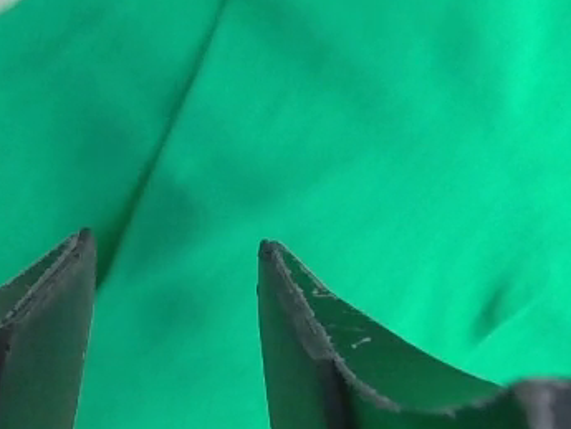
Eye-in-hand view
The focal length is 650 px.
**Question:** Estimate depth: the surface at (451,120). In cm, please. Leave out the unit.
**Answer:** 24.8

**Question:** How far away does the surface at (93,40) sit from the point where this was shot (cm)? Leave out the unit.
**Answer:** 18.6

**Question:** Camera-to-surface at (398,388) range (cm)? Leave out the unit.
**Answer:** 7.2

**Question:** What's the camera's distance to the surface at (40,401) (cm)? Leave out the unit.
**Answer:** 9.8

